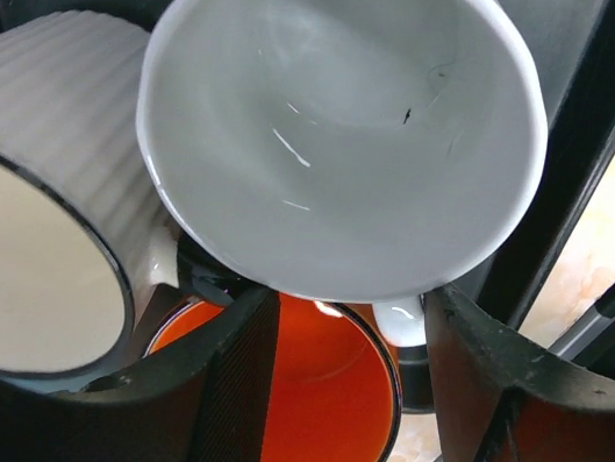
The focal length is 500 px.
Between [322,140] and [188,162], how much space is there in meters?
0.055

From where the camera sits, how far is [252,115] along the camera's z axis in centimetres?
15.5

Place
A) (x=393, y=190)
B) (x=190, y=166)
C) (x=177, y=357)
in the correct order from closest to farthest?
(x=177, y=357) < (x=190, y=166) < (x=393, y=190)

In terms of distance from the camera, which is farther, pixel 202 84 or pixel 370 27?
pixel 370 27

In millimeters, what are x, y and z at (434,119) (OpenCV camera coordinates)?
(41, -36, 157)

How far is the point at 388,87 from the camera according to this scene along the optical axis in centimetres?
16.7

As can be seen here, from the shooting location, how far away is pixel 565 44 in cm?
16.6

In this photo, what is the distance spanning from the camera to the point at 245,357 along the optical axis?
10.2 centimetres

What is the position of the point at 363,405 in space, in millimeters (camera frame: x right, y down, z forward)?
(22, 69, 200)

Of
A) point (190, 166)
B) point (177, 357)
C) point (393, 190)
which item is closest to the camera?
point (177, 357)

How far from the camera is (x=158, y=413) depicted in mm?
59

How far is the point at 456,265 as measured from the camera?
0.121 m

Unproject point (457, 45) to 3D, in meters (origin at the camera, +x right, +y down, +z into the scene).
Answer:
(0.048, -0.059, 0.155)

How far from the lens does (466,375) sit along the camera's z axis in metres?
0.088

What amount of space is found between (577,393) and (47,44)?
0.169 m

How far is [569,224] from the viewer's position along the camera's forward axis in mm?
184

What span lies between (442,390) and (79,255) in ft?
0.310

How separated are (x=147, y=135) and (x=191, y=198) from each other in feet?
0.065

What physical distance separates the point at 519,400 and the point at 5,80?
0.467 ft

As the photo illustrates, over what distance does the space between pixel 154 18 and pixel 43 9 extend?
0.135 ft

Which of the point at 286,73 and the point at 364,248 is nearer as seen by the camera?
the point at 364,248

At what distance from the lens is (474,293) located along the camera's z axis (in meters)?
0.238

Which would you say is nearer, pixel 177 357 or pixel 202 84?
pixel 177 357
